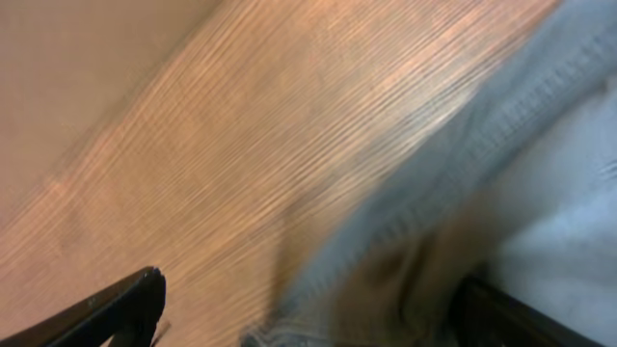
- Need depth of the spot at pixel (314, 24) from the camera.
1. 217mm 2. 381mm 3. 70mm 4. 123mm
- 1. 217mm
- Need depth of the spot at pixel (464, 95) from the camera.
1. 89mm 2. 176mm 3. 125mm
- 2. 176mm
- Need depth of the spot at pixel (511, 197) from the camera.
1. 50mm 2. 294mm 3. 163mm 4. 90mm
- 3. 163mm
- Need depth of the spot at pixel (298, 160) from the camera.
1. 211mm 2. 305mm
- 1. 211mm
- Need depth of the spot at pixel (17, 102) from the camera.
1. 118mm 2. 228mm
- 2. 228mm
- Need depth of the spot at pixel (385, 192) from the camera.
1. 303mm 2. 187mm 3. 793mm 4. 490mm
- 2. 187mm
